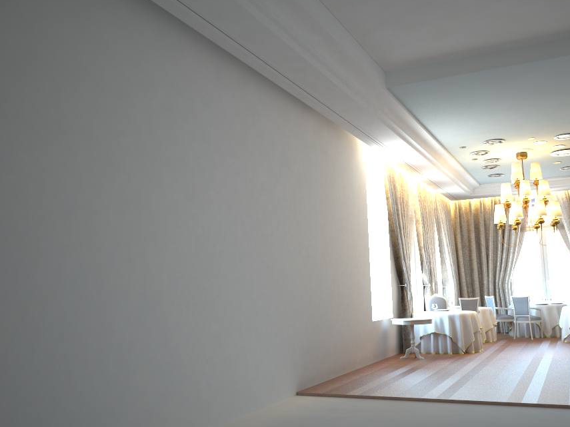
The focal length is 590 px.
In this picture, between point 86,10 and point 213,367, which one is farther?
point 213,367

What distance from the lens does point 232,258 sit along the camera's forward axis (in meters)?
6.82

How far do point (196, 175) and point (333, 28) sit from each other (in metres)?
2.38

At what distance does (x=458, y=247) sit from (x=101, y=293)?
1485cm

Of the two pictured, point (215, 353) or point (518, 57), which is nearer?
point (215, 353)

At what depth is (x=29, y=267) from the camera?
4310 mm

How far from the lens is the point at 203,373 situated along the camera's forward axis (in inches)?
241

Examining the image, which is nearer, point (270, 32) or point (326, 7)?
point (270, 32)

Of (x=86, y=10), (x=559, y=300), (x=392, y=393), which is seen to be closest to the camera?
(x=86, y=10)

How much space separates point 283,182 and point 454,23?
9.84ft

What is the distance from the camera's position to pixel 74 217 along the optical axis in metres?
4.73

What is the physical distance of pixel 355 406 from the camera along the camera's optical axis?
23.3 feet

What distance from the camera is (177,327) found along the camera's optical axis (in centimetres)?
580

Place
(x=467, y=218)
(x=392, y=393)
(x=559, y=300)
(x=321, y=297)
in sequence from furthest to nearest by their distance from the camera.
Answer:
(x=559, y=300) > (x=467, y=218) > (x=321, y=297) > (x=392, y=393)

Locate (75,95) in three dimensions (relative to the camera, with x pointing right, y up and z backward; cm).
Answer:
(-170, 96, -485)

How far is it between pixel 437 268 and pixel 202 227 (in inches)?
482

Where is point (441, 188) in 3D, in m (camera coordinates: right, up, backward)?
(4.25, 0.69, -16.02)

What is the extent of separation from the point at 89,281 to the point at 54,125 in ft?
4.14

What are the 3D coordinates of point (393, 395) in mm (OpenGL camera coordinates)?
(1382, -2329, -7528)

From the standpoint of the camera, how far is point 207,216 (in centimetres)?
643

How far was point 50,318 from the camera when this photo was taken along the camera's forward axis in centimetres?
443

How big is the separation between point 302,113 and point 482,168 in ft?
24.7

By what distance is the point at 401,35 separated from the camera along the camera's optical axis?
297 inches
